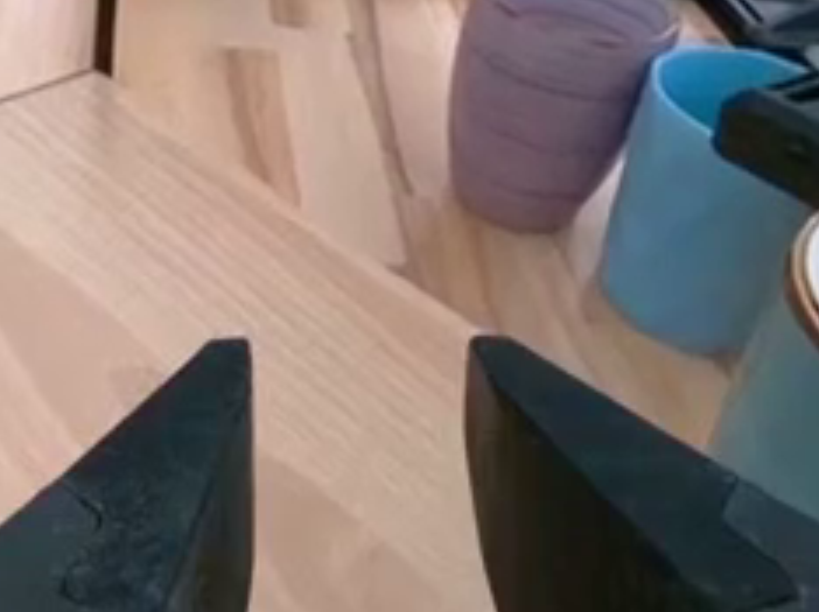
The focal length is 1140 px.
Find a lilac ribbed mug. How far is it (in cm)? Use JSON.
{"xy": [565, 36], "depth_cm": 45.0}
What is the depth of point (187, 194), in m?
0.417
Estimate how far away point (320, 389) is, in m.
0.346
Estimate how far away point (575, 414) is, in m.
0.086
